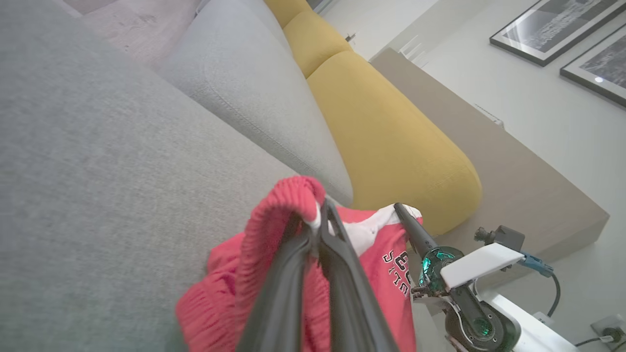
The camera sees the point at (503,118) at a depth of 117 cm.
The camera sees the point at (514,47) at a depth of 129 cm.
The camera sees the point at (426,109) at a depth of 118 cm.
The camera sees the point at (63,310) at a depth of 9 cm.
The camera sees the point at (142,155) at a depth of 16 cm.
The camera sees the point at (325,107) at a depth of 118 cm.
